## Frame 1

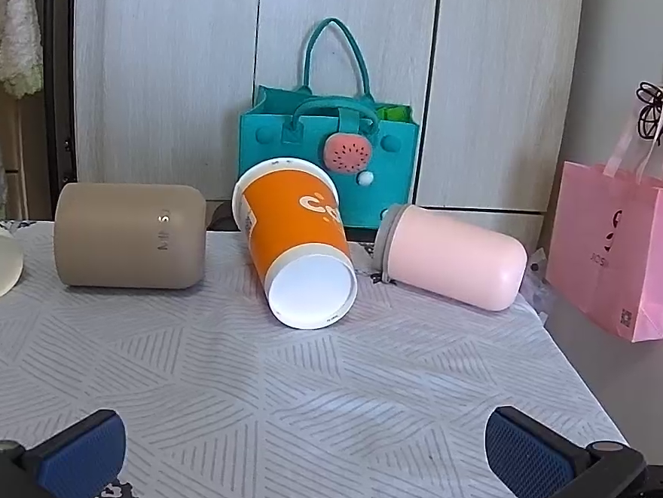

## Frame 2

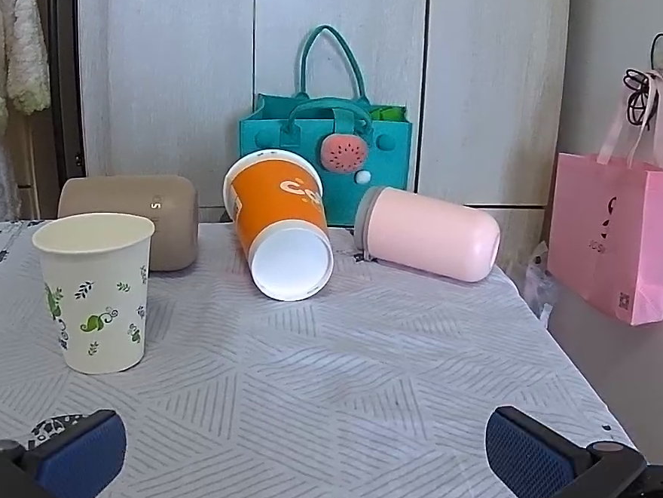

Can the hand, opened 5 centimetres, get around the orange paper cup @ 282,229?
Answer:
no
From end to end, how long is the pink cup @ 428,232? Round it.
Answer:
about 12 centimetres
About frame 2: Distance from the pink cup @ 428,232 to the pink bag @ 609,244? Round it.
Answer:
about 62 centimetres
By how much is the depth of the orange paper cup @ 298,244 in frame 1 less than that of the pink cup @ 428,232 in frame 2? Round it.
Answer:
8 centimetres
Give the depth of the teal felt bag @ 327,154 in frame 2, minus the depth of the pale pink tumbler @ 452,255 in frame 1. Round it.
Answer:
48 centimetres
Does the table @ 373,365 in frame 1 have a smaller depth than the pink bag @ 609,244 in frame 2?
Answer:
yes
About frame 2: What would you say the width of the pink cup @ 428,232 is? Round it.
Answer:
about 6 centimetres
